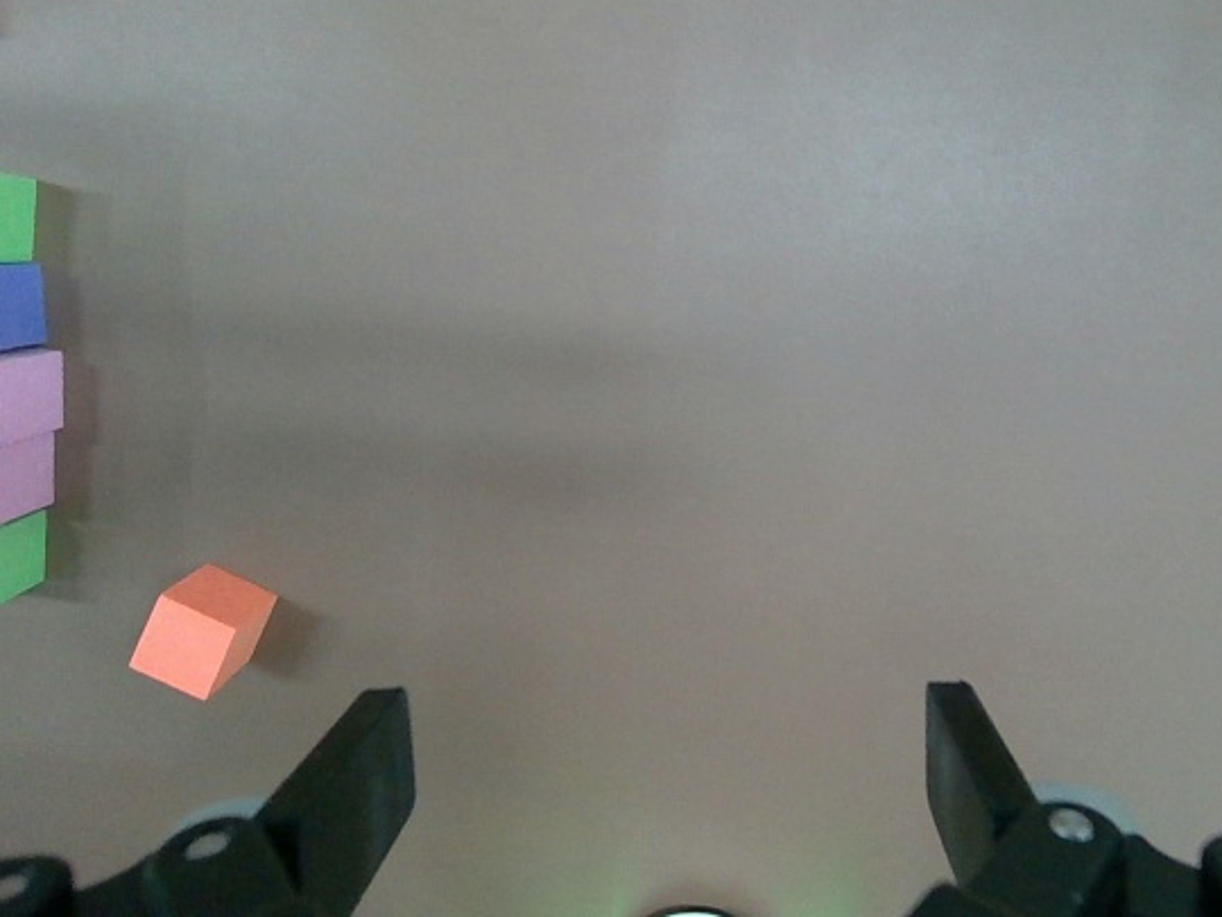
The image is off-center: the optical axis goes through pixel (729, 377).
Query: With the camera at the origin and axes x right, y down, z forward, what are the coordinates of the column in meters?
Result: [-0.512, 0.041, 0.633]
